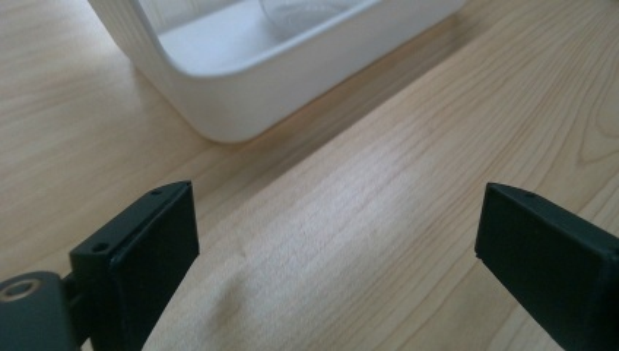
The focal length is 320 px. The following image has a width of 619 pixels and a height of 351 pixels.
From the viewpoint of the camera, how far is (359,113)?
0.573 feet

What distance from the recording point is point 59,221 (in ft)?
0.45

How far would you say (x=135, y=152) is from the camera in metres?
0.16

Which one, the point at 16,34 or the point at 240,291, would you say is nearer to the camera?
the point at 240,291

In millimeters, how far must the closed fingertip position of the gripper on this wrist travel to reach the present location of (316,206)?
30

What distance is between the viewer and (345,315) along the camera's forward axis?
11.8cm

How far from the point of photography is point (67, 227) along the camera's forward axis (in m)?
0.14

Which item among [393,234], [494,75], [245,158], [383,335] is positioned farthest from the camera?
[494,75]

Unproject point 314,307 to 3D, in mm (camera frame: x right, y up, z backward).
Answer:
(2, -50, -119)

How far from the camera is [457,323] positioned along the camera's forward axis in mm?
116

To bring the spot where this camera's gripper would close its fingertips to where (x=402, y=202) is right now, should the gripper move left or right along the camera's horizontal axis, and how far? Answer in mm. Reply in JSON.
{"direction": "right", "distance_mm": 32}

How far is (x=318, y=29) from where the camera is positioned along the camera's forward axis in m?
0.13

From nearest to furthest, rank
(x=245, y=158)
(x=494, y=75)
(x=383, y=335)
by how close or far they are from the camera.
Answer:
(x=383, y=335) → (x=245, y=158) → (x=494, y=75)

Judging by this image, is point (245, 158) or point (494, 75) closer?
point (245, 158)

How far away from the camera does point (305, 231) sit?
0.14 m

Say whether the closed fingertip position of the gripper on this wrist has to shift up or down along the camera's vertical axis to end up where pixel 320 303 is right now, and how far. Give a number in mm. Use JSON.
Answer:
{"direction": "down", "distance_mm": 41}

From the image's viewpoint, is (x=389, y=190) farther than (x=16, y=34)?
No

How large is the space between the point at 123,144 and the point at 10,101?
0.08 m

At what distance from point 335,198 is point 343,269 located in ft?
0.11

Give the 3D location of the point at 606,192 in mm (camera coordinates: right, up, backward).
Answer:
(139, -8, -148)

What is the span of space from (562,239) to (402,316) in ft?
0.22

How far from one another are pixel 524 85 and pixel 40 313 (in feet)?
0.77

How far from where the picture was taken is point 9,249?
0.13m

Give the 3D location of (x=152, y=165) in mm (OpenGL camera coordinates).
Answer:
(-77, 5, -154)

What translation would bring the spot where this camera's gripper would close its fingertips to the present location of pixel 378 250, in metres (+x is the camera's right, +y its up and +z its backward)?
(0.019, -0.024, -0.018)

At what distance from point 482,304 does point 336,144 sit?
0.09 metres

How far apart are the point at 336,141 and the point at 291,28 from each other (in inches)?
4.02
